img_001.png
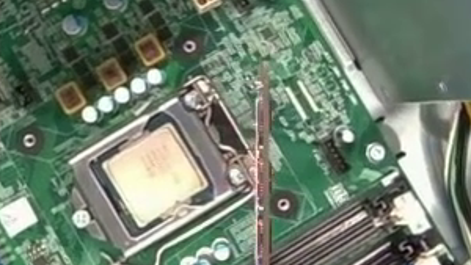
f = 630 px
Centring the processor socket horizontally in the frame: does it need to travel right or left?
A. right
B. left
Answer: A.
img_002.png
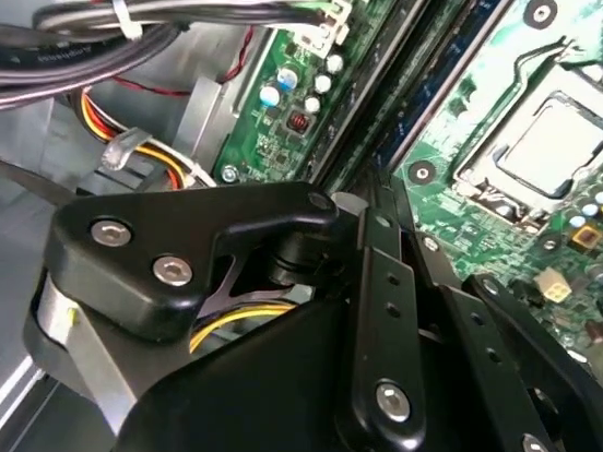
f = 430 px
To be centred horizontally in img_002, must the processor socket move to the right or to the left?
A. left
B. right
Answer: A.
